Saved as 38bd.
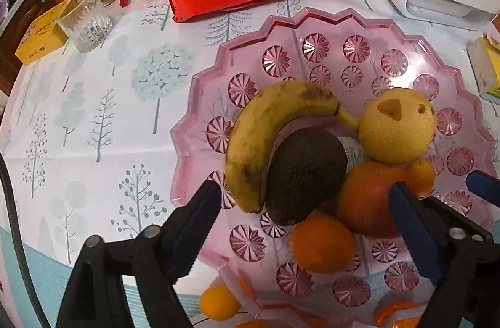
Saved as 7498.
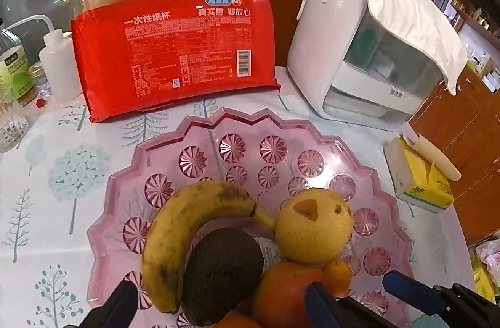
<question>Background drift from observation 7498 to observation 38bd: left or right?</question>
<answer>right</answer>
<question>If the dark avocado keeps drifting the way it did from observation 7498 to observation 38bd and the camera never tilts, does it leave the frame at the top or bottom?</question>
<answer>top</answer>
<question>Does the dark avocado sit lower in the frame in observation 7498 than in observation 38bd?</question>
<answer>yes</answer>
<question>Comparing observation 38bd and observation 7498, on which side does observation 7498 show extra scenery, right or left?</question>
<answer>right</answer>
